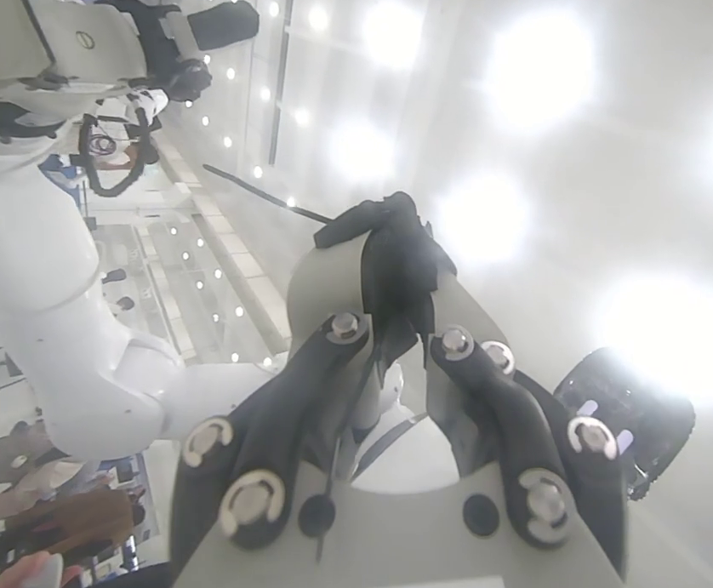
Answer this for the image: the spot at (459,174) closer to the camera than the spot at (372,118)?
yes
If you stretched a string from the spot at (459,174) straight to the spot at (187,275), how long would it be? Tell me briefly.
Estimated: 15.4 feet.
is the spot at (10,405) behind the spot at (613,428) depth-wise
yes
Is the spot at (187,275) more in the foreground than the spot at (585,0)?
no
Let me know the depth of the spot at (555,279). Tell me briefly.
Roughly 12.0 feet.
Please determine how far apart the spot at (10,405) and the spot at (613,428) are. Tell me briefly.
Estimated: 16.8 feet.
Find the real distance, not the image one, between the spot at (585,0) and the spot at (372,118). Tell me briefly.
Estimated: 9.2 feet.
